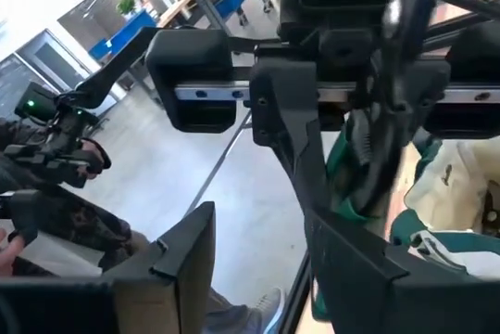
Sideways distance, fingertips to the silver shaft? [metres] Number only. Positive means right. -0.032
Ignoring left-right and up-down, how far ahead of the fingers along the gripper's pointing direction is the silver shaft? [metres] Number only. 0.067
